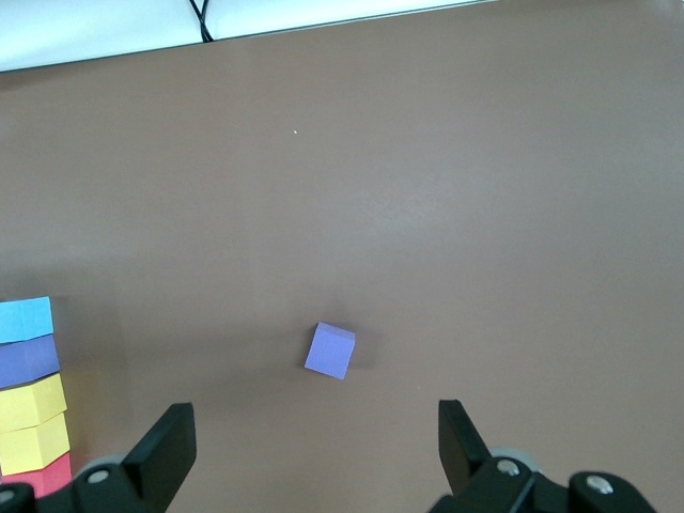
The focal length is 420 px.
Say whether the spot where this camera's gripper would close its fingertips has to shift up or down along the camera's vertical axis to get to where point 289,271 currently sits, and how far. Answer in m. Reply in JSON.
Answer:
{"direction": "up", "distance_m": 0.038}

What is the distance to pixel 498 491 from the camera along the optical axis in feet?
0.313

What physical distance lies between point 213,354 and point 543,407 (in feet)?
1.744

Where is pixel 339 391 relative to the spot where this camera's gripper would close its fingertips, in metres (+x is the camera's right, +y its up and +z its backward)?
(0.002, -0.152, -0.493)

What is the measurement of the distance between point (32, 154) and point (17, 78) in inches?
4.84

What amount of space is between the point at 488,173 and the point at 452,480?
23.13 inches

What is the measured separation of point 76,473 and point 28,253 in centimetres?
36.6

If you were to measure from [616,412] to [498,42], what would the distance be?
24.13 inches

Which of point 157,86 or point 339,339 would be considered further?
point 157,86

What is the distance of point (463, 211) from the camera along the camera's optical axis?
64.9 cm

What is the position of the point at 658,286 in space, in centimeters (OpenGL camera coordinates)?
(49.5, -4.5, -64.4)

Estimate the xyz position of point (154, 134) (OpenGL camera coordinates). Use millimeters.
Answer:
(-304, 198, -657)

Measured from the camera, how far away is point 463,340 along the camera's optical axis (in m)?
0.652

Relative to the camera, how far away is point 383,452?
0.656 meters

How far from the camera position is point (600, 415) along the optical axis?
0.649m

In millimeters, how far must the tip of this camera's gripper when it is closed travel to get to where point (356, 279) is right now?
492

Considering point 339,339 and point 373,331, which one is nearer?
point 339,339

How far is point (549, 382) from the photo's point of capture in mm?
650

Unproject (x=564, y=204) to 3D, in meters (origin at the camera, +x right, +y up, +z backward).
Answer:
(0.346, 0.084, -0.646)

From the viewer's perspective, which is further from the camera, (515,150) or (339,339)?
(515,150)

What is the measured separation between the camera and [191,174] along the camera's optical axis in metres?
0.657

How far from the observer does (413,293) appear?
653 mm

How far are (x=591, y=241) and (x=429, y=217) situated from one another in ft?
0.848

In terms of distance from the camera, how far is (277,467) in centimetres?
66.0

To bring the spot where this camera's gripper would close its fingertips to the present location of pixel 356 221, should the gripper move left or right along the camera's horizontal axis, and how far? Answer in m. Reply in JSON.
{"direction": "right", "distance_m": 0.029}
